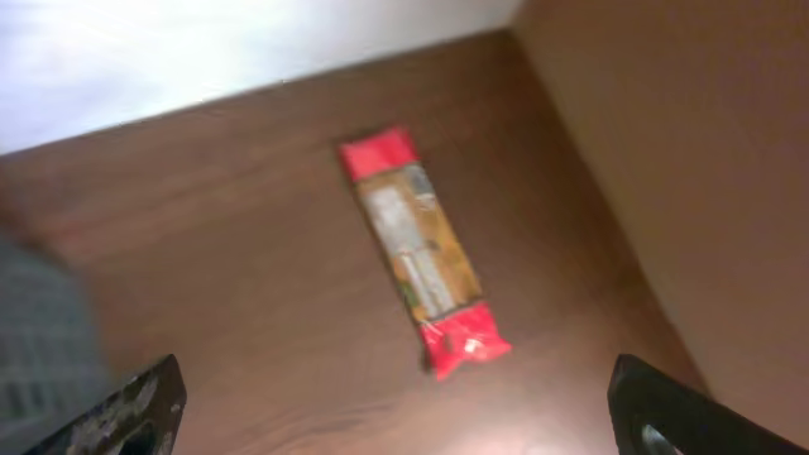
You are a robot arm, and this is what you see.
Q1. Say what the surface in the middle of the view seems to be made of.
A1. It seems to be made of wood or something with a wood-like finish.

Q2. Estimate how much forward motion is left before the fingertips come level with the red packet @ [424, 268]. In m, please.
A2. Approx. 0.328 meters.

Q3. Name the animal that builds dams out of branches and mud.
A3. The beaver

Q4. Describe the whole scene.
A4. A slim packet with red ends and a tan middle lies on a brown surface, seen from above between two dark gripper tips. A blurry grey object sits at the left edge, and a smooth brown panel runs along the right. The picture is soft and out of focus, with a bright pale area at the top.

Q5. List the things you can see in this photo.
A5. There is a narrow packet on a brown surface, a blurry grey object at the left, a plain brown panel at the right, a pale area at the top, and dark gripper tips at the bottom.

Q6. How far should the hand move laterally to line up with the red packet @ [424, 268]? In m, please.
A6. Just about 0.024 meters to the right.

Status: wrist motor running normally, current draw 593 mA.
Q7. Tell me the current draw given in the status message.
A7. The current draw is 593 mA.

